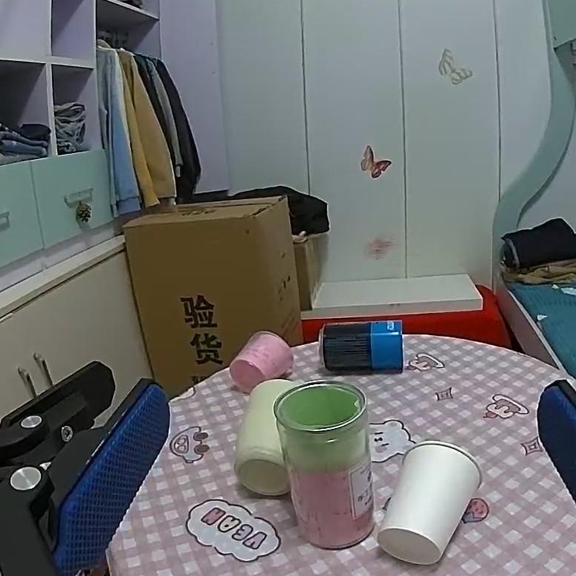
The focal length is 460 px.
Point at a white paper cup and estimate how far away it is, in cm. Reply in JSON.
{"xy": [427, 499], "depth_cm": 31.2}
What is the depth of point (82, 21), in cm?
119.3
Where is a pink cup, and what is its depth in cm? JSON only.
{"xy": [259, 361], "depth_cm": 57.2}
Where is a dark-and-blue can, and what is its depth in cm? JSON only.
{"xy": [362, 345], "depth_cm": 60.1}
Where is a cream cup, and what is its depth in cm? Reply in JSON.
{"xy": [263, 444], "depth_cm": 38.2}
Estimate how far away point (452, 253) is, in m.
1.94
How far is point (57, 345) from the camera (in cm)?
93.0
